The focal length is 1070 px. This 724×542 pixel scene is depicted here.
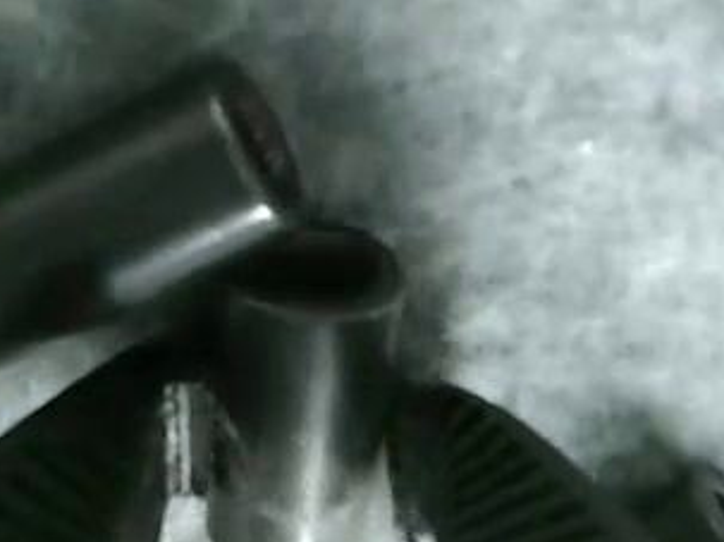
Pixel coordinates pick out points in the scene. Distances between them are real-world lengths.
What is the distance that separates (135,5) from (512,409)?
0.201 feet

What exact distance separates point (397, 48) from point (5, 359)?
1.86 inches

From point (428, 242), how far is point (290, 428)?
0.024m

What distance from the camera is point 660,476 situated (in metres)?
0.130

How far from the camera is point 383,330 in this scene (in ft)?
0.330

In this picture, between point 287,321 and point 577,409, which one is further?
point 577,409

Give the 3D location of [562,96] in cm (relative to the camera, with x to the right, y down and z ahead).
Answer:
(1.9, -1.7, 10.4)

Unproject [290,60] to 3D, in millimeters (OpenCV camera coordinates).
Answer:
(-7, -20, 100)

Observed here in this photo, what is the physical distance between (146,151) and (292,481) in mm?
36

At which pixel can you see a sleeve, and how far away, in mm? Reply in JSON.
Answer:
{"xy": [304, 321], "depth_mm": 97}

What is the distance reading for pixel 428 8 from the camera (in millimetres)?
98

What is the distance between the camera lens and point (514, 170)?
0.355 feet

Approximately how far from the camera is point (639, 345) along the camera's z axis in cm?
12.0

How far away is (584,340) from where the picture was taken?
11.9 cm

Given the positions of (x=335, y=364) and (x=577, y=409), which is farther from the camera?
(x=577, y=409)

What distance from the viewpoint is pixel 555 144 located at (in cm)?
10.7

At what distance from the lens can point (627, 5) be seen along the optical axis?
99 millimetres
